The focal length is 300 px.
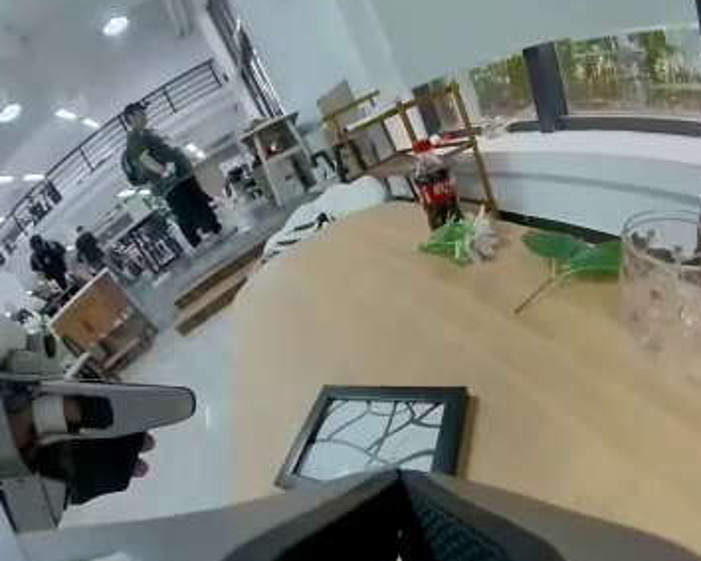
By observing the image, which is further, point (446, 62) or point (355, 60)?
point (355, 60)

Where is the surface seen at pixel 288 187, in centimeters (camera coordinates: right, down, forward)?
(-63.0, -92.8, 300.4)

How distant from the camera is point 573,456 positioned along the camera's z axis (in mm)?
137

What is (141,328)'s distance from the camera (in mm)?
2530

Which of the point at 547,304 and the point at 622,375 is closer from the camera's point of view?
the point at 622,375

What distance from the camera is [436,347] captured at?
0.283m

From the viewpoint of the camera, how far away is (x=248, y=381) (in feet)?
1.296

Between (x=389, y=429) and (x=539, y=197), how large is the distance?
3.694 ft

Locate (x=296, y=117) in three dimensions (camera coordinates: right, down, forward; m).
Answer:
(-0.529, -1.496, 2.674)

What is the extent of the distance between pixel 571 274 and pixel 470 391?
0.177m

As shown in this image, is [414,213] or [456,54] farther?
[456,54]

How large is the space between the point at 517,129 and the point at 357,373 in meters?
1.417

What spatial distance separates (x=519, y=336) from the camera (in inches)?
9.53

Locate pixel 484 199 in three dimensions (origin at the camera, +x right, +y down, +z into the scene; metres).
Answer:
(0.578, -0.374, 1.232)

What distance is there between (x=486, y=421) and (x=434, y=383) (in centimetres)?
6.3

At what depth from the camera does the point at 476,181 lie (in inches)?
49.23

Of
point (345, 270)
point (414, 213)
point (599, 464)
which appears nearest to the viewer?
point (599, 464)

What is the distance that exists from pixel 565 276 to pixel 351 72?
1.978 meters

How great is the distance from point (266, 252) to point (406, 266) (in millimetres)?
1194

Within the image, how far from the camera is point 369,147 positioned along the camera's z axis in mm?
1816

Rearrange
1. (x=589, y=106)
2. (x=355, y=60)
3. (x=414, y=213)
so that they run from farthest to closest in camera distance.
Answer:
(x=355, y=60) → (x=589, y=106) → (x=414, y=213)

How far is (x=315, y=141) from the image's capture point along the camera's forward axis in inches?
107.99

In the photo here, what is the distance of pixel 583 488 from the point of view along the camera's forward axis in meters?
0.118
